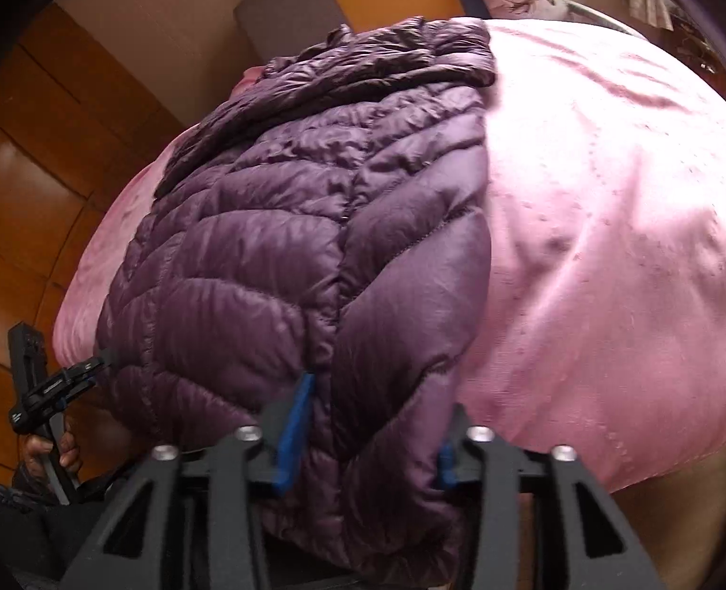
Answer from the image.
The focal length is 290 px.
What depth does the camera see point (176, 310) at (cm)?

13.6 cm.

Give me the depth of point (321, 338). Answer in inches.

4.2 in.

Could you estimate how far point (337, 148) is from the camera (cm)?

15.6 cm.

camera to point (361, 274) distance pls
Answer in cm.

11.2 cm.

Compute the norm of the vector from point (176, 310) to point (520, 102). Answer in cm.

27.1 cm.

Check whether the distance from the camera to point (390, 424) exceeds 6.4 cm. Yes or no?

Yes.

